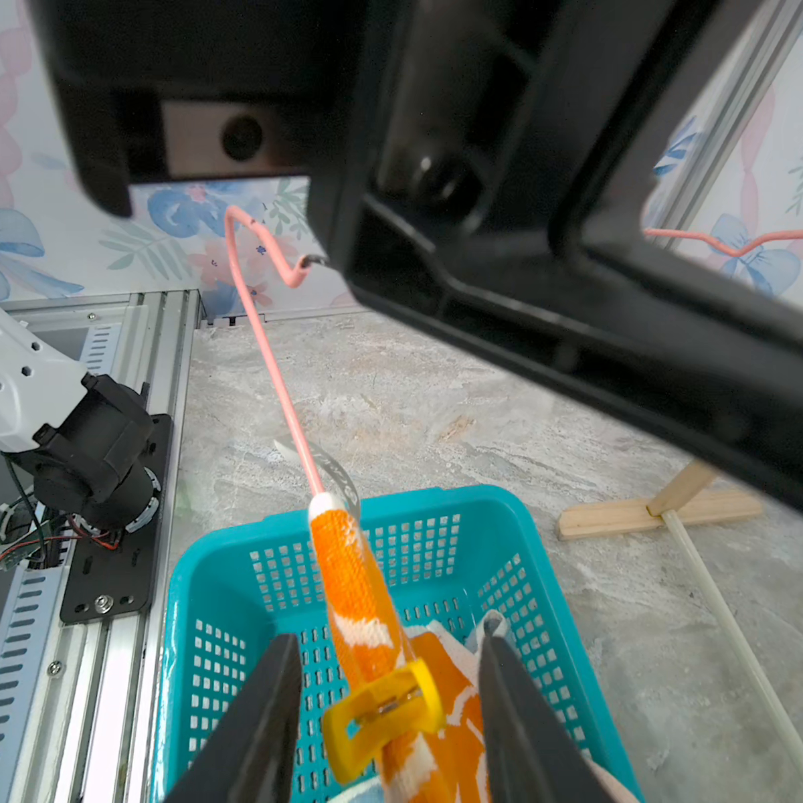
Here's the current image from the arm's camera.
hand lined up w/ the orange towel at (350, 578) to within 40 mm? Write 1 for yes and 0 for no. -> 1
